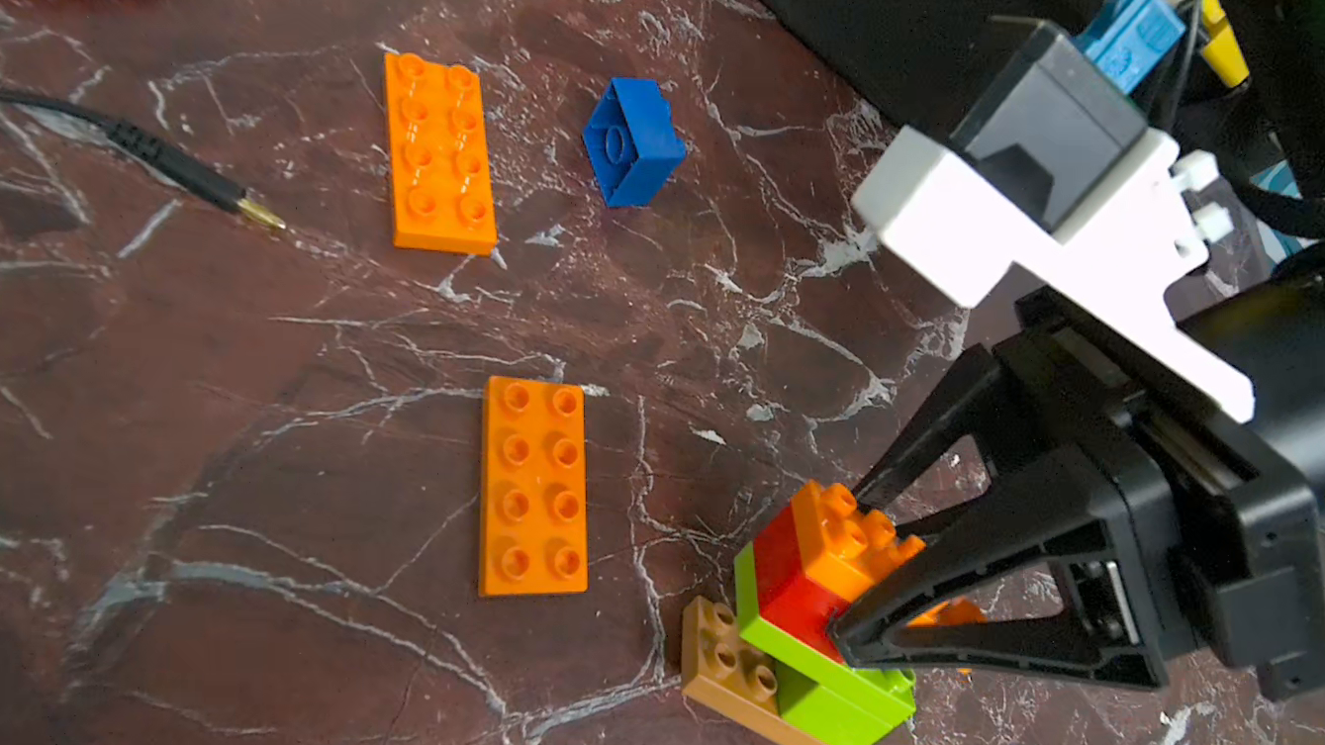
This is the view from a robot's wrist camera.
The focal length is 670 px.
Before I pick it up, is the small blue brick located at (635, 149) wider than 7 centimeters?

no

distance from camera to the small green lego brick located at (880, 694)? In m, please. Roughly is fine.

around 0.18 meters

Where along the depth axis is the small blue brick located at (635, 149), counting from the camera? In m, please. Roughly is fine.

around 0.21 meters

